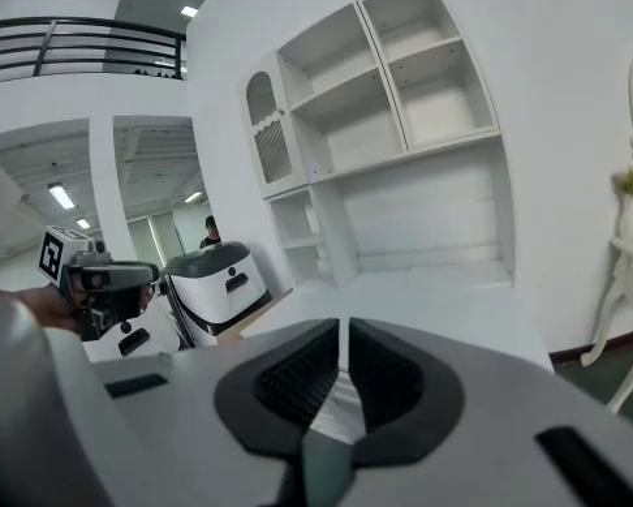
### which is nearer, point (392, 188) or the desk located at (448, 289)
The desk located at (448, 289) is closest.

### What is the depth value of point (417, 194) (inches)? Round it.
30 inches from the camera.

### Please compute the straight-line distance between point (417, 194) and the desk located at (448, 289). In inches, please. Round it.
approx 16 inches

